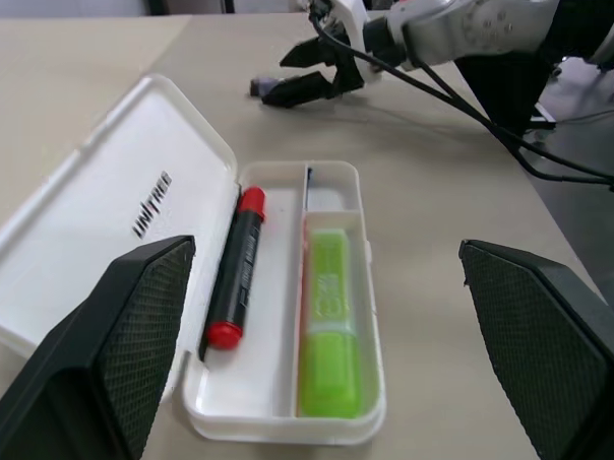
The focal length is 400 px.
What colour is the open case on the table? The open case is white.
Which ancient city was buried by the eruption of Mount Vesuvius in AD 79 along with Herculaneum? Pompeii
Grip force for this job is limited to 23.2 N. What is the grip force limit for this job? The grip force limit is 23.2 N.
Which of these two is further from the camera: pixel (490, 46), pixel (54, 200)? Reply in plain English. In terms of distance to the camera, between pixel (490, 46) and pixel (54, 200) the larger belongs to pixel (490, 46).
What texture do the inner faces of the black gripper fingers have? A fine, grid-like texture
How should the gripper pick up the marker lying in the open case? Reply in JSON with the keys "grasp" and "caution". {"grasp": "close gently across the middle of the barrel and lift straight up", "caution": "avoid pushing on the case walls or the open lid"}
Report the point-to-point distance between the red cap near (252, 201) and pixel (484, 317). Give it in m. Reply in plain English. The distance of the red cap near (252, 201) from pixel (484, 317) is about 0.194 meters.
Can you estimate how far pixel (54, 200) is from pixel (181, 174) in m? Reply in plain English. A straight line from pixel (181, 174) to pixel (54, 200) would be 0.089 meters long.
